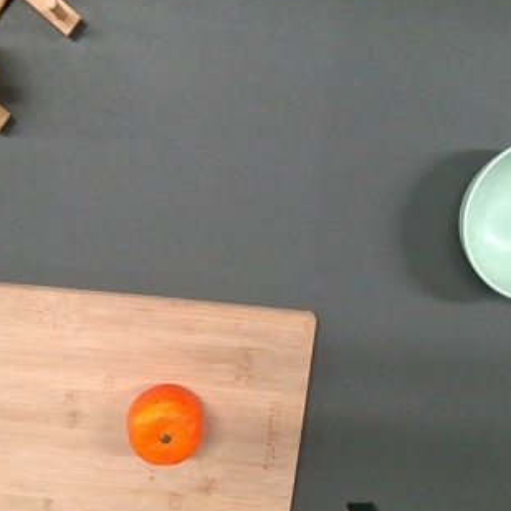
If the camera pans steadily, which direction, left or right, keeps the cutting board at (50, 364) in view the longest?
left
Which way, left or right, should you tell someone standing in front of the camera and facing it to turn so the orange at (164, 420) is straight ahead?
right
